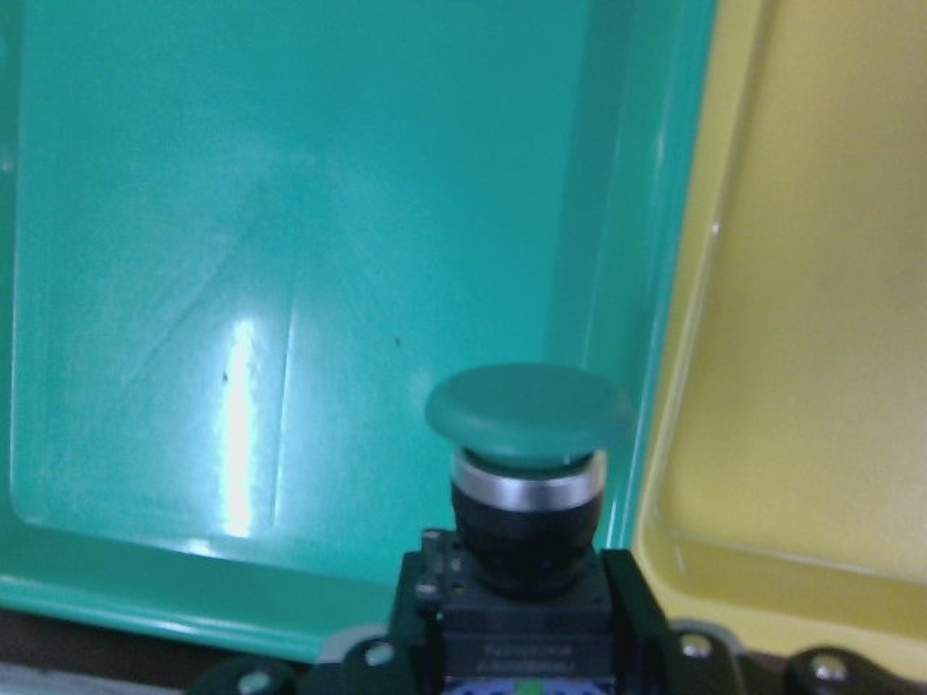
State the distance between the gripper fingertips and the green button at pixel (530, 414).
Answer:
2.1 inches
